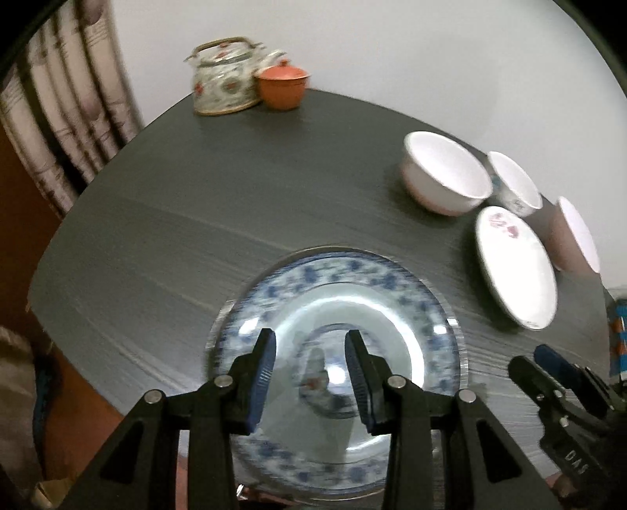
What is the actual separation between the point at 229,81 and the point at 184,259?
0.978 ft

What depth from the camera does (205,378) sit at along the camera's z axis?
159 millimetres

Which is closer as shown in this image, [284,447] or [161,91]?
[284,447]

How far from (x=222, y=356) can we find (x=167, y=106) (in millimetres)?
744

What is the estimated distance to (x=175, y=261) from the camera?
0.20 metres

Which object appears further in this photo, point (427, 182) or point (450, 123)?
point (450, 123)

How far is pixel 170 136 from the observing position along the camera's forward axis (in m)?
0.29

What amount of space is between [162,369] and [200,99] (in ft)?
1.31

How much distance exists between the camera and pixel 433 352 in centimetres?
17.8

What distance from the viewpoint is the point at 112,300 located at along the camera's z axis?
175 millimetres

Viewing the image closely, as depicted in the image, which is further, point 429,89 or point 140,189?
point 429,89

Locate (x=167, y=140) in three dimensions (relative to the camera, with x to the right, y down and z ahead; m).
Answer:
(-0.225, -0.204, 0.291)

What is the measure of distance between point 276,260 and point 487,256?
0.21 m

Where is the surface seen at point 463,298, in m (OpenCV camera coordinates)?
(0.158, 0.030, 0.213)

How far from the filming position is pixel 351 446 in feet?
0.46

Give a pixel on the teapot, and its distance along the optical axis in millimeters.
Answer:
(225, 78), 274 millimeters

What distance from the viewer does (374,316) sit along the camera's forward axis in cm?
18.7

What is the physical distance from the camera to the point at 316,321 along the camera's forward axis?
185mm

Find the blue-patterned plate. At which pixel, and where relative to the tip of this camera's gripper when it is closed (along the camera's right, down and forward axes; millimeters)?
[336, 352], offset (20, 28, 44)
